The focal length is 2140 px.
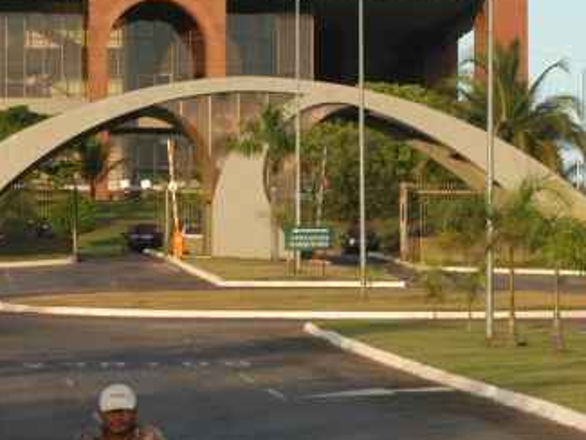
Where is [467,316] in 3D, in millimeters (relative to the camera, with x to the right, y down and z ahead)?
(3797, 2099, 46716)

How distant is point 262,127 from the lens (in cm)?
7893

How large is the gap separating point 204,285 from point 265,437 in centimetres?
4062

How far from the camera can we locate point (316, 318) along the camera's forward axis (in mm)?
47505

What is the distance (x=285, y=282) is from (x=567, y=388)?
36648 mm

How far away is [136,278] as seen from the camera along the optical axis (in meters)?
69.9

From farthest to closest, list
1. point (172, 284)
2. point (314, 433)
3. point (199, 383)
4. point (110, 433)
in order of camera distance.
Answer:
point (172, 284) → point (199, 383) → point (314, 433) → point (110, 433)

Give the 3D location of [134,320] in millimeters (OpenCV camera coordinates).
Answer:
(-3617, 2282, 48694)

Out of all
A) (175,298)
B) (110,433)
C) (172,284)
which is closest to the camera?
(110,433)

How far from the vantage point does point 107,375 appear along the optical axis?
32613 mm

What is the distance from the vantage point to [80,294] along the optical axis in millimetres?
56618

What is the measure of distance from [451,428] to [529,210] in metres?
14.5

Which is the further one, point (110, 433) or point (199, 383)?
point (199, 383)

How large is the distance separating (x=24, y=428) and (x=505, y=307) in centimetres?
2854

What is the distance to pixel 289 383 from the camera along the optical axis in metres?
31.5

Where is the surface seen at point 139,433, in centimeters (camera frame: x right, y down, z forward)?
(-71, 99, 989)

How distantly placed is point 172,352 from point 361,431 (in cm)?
1384

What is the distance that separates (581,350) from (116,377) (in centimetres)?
876

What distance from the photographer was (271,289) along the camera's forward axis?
6179 centimetres

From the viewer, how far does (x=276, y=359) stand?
119 ft

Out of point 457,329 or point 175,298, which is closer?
point 457,329

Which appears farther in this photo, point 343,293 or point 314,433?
point 343,293

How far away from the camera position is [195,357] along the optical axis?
3667 centimetres
